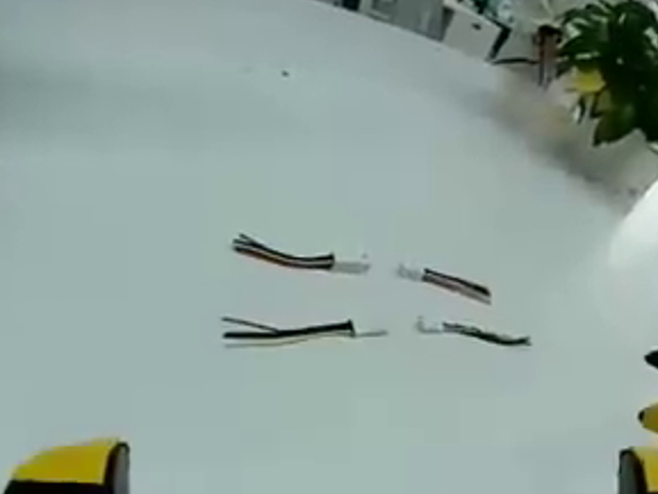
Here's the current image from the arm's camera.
**Give the pixel coordinates of the potted plant. Not visible? Then just say "missing".**
(643, 80)

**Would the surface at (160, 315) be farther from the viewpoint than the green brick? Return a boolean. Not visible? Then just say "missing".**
missing

